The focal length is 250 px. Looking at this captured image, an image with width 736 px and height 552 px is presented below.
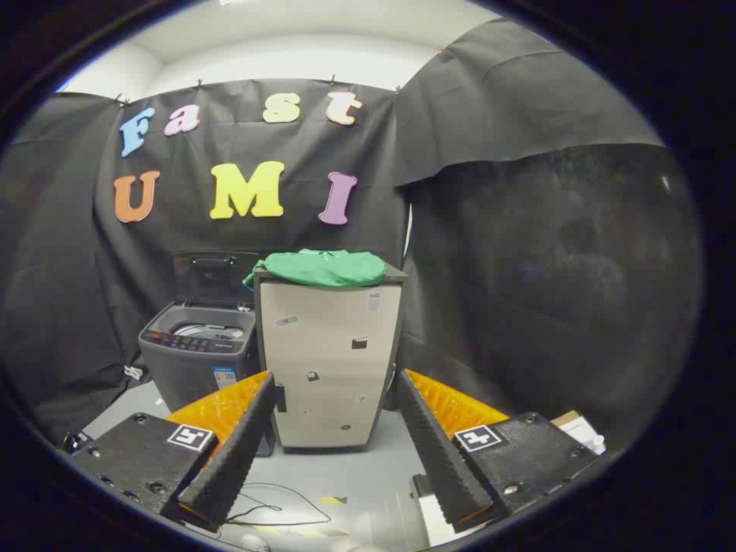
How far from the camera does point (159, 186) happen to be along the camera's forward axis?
0.855 m

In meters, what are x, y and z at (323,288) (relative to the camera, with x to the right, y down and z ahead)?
(-0.105, 0.034, 0.585)

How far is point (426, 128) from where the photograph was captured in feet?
2.725

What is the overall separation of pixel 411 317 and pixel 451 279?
40.0cm

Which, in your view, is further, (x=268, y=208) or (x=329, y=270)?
(x=268, y=208)

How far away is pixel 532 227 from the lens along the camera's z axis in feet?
1.765

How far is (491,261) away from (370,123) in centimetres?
101.3

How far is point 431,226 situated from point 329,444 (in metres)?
1.121

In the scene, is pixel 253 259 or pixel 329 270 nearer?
pixel 329 270

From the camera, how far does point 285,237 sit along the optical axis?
1164mm

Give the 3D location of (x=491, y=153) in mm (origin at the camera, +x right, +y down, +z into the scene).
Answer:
(353, -388, 558)

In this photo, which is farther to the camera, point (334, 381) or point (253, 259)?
point (253, 259)

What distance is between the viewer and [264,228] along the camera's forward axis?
1.108m

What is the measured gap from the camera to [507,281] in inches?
25.53

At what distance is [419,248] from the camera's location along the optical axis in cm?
113.6

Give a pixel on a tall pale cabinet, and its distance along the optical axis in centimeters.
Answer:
[335,367], 66.3 centimeters

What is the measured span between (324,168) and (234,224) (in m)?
0.536

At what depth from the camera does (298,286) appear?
22.56 inches
